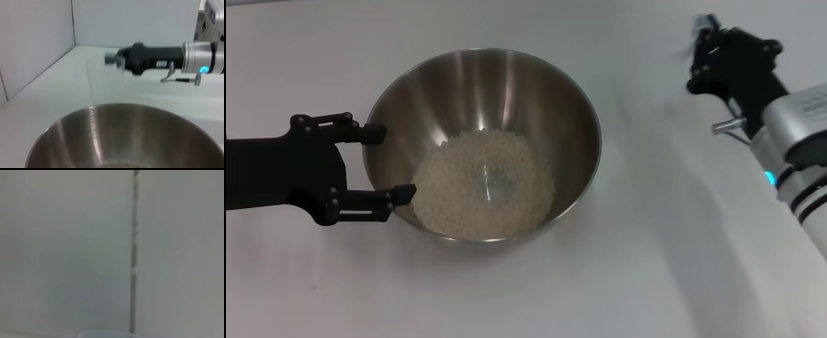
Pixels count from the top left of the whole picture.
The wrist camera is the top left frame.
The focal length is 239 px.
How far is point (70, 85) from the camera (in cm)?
60.9
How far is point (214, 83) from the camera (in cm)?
58.6
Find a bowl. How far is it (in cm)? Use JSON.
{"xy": [71, 133], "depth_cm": 34.4}
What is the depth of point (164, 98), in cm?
53.9
